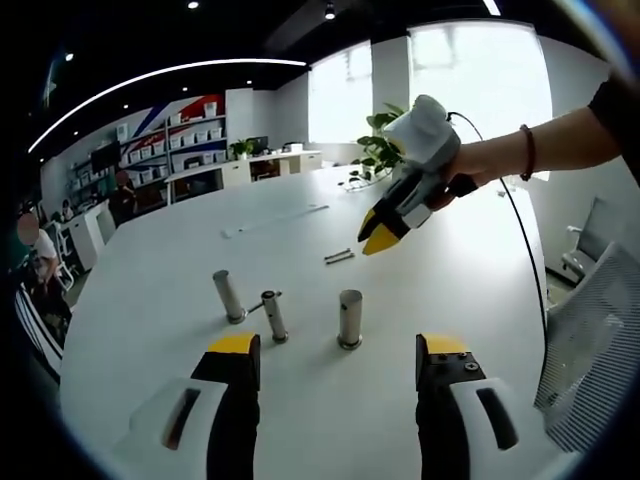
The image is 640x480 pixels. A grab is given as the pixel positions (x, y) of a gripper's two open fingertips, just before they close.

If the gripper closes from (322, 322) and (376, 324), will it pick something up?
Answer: Yes

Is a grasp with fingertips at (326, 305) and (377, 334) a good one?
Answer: Yes

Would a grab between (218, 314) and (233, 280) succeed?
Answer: Yes

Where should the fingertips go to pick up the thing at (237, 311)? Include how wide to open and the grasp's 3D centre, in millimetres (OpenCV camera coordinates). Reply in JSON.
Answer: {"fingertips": [[209, 303], [247, 287]], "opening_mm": 50, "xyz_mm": [-119, 59, 216]}

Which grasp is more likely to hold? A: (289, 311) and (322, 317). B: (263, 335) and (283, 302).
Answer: B

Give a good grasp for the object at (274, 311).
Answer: [[257, 322], [291, 313]]

